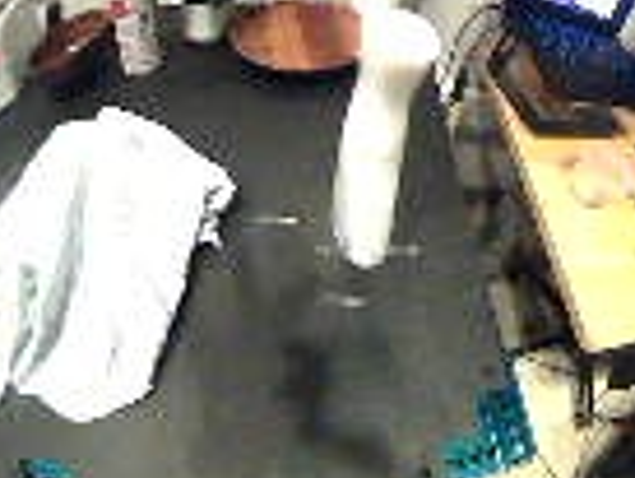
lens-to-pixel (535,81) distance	66.3cm.
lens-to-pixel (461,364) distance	34.8cm.
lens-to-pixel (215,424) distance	33.6cm.
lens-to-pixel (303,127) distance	53.5cm.
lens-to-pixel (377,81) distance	23.2cm.
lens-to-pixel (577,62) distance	47.9cm.
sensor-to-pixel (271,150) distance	51.1cm.
